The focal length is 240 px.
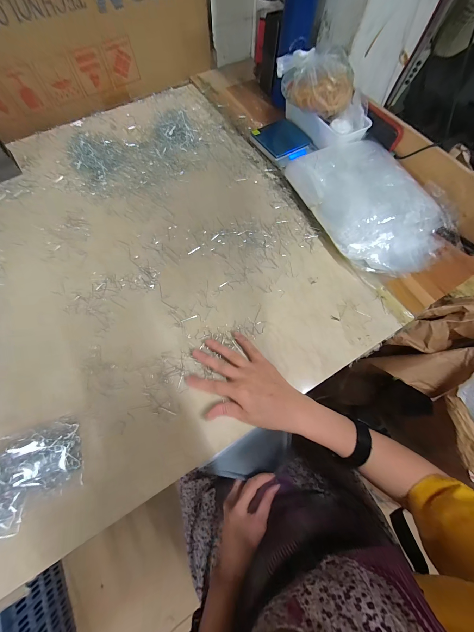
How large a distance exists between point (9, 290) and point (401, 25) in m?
0.893

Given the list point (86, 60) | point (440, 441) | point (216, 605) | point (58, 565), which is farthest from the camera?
point (58, 565)

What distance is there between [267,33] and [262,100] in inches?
4.32

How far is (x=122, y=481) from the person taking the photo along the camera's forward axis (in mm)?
298

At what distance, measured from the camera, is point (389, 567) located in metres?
0.238

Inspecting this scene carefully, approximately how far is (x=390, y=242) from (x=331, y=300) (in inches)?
5.33

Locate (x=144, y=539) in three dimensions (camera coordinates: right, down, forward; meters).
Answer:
(-0.330, 0.800, 0.846)

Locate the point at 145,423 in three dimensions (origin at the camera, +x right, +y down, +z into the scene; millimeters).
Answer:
(-125, 146, 322)

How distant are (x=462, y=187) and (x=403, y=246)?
0.486 feet

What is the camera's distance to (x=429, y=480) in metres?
0.284

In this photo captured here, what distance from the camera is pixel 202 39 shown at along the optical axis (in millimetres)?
584

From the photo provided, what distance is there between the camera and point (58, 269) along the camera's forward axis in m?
0.408

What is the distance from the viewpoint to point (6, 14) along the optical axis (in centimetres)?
40.9

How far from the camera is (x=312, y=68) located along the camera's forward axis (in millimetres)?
431

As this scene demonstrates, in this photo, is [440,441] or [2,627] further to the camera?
[2,627]

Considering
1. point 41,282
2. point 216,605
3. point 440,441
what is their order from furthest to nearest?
point 440,441, point 41,282, point 216,605

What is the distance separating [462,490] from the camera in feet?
0.874

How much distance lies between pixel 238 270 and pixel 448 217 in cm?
39.1

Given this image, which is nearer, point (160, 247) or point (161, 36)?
point (160, 247)

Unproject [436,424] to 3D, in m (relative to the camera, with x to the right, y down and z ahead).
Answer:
(0.380, 0.206, 0.451)

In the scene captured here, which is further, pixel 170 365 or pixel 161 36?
pixel 161 36

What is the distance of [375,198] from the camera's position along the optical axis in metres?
0.413

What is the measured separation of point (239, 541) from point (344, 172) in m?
0.622
